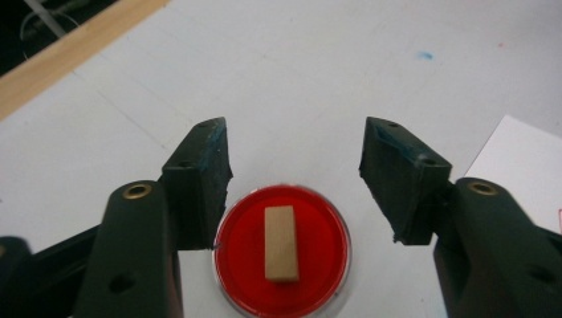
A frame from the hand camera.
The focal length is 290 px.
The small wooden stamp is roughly 15 mm across.
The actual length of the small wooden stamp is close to 36 mm.
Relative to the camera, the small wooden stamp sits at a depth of 141 mm.
